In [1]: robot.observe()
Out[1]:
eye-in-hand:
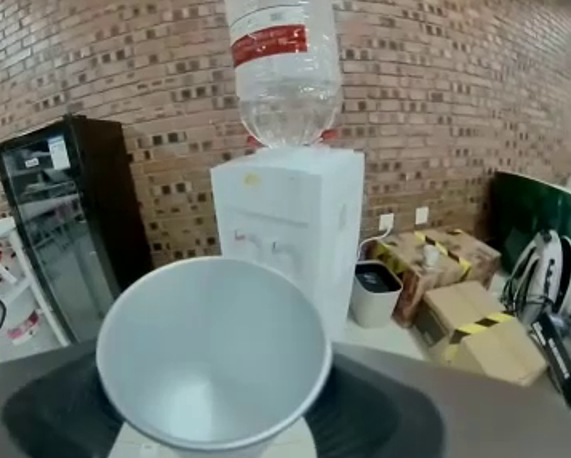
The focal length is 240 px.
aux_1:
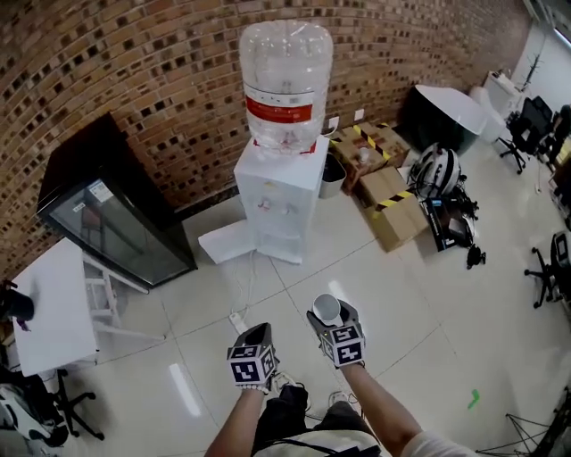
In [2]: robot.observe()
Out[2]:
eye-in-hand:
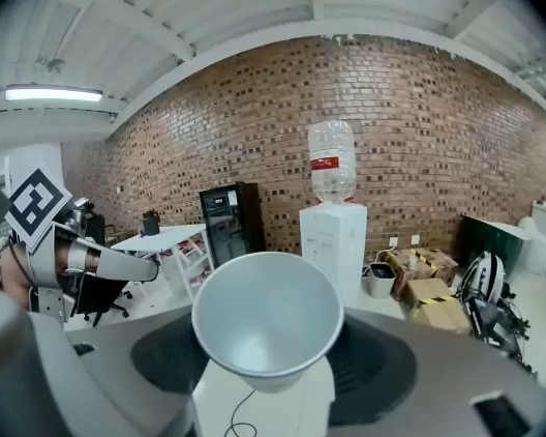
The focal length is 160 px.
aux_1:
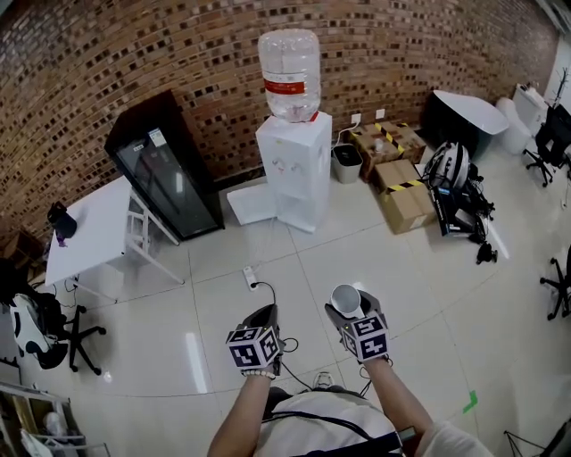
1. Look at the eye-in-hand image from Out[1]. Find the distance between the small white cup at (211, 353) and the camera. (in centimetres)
9.3
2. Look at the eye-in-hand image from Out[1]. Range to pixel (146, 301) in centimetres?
8.0
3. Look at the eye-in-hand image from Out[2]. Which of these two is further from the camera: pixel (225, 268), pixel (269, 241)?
pixel (269, 241)
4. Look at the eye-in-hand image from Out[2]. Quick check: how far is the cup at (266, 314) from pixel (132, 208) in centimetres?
295.0
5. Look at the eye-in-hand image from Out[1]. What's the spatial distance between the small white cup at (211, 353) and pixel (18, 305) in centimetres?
128.5
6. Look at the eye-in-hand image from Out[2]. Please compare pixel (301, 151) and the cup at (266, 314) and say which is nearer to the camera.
cup at (266, 314)
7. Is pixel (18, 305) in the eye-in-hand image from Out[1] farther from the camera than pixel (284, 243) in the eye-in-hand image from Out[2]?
Nope
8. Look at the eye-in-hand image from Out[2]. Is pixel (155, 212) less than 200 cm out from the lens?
Yep
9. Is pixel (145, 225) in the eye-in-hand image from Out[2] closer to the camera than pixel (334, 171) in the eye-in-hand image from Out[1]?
Nope
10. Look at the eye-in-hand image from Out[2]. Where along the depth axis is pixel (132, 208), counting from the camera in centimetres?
198.5
